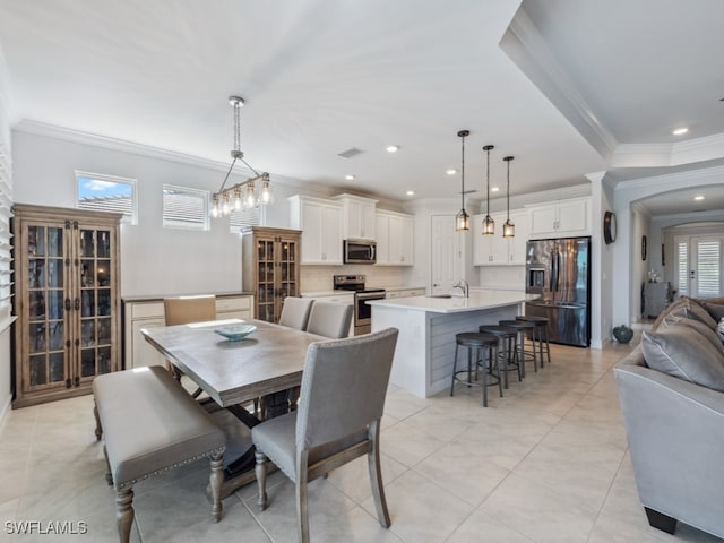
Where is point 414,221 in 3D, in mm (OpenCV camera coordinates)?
(1086, -1040, 6992)

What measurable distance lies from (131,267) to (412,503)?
3.82 metres

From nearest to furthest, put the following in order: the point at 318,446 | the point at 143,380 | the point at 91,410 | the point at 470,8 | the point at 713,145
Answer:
1. the point at 318,446
2. the point at 470,8
3. the point at 143,380
4. the point at 91,410
5. the point at 713,145

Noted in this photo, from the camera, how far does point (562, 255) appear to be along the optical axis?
532 cm

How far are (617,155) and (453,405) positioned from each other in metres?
4.16

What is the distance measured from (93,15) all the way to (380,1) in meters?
1.60

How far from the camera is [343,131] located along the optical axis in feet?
11.5

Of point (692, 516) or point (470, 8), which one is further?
point (470, 8)

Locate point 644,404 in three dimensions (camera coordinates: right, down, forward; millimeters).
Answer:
(1323, 623, 1587)

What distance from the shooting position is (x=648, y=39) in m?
2.36

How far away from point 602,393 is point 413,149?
128 inches

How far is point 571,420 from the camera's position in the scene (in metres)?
2.79

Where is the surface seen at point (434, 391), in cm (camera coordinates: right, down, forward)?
(73, 121, 340)

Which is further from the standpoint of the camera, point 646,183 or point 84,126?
point 646,183

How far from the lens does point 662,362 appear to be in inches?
64.6

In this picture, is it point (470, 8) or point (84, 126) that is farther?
point (84, 126)

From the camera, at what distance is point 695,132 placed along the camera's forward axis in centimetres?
402

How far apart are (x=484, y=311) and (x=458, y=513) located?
2.73 metres

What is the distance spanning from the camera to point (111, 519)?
1.69 metres

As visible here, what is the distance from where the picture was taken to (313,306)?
303 centimetres

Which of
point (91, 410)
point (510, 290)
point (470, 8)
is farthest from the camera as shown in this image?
point (510, 290)

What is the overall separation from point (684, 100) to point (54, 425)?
6202 mm

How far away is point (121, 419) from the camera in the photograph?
170 cm
